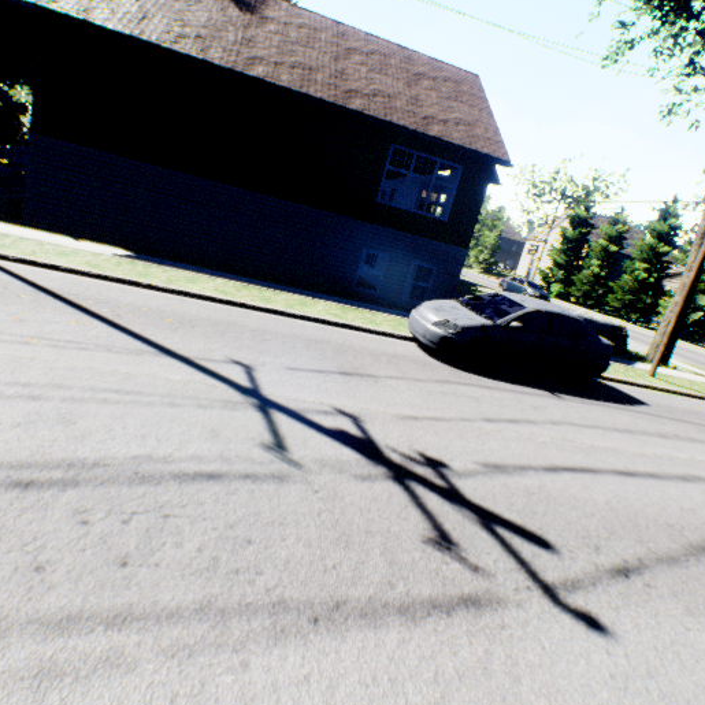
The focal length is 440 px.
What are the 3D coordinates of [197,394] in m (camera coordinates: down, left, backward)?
(0.46, 1.75, -4.98)

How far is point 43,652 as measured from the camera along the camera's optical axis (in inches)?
84.6

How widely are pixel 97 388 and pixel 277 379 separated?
7.18 feet

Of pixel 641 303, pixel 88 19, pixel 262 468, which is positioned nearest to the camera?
pixel 262 468

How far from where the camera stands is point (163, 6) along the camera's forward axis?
13.7 m

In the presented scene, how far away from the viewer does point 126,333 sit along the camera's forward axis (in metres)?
6.22

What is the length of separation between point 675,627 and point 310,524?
9.44 feet

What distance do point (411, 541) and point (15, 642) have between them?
253 cm

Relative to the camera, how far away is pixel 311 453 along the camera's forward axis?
14.6ft

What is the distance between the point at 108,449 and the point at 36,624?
1.57 m

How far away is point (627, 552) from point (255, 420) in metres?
3.84

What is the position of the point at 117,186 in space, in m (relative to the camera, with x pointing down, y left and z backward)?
(-5.41, 7.65, -13.74)

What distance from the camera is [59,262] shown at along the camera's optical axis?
862 cm

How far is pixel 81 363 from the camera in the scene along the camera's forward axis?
4978mm

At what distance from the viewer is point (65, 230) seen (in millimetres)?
13861

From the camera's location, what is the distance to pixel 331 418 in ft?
17.6

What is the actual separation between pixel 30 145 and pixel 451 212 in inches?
555

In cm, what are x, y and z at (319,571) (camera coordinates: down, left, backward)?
(146, 22, -307)

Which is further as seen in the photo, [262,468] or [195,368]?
[195,368]

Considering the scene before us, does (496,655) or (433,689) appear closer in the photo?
(433,689)

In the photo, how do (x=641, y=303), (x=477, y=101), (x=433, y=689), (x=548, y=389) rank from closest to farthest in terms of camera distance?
1. (x=433, y=689)
2. (x=548, y=389)
3. (x=477, y=101)
4. (x=641, y=303)

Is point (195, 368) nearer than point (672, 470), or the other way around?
point (195, 368)

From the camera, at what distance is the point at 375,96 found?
1521cm
